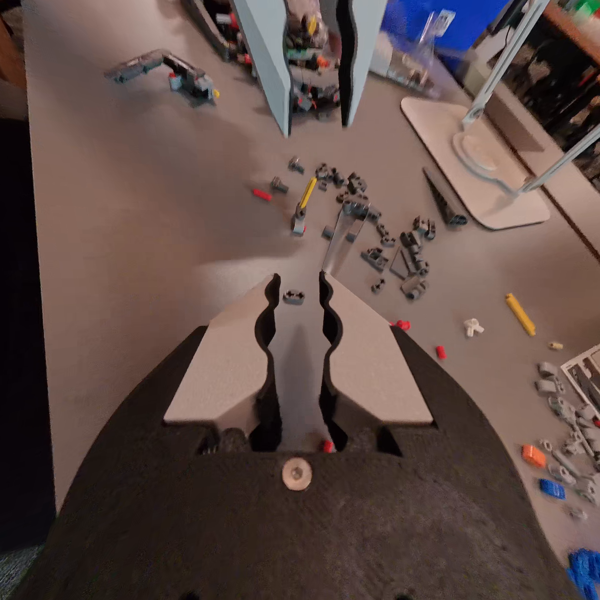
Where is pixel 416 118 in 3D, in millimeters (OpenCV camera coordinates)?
(158, -245, 341)

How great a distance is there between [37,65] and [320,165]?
23.1 cm

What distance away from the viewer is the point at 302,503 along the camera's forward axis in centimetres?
4.5

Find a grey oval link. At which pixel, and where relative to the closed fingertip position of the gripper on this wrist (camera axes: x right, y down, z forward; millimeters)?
[293, 297], offset (-5, 13, 25)

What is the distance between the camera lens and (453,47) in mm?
513

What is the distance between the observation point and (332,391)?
7.1cm

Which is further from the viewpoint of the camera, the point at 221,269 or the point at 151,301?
the point at 221,269

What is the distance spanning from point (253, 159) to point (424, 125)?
0.872 ft

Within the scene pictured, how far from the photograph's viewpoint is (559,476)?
18.3 cm

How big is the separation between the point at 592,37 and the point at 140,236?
6.692 feet

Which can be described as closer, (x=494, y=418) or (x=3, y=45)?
(x=494, y=418)

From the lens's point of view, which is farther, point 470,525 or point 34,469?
point 34,469

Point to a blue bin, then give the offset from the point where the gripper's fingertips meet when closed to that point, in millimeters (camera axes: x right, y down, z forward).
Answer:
(454, 26), offset (286, -492, 315)

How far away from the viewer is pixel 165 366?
0.077 meters

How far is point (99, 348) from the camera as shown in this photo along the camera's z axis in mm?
134

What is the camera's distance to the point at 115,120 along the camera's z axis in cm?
19.5

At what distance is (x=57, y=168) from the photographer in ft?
0.544

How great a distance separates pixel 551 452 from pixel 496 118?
1.705 feet

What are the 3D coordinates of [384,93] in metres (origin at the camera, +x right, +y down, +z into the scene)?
(0.116, -0.285, 0.348)
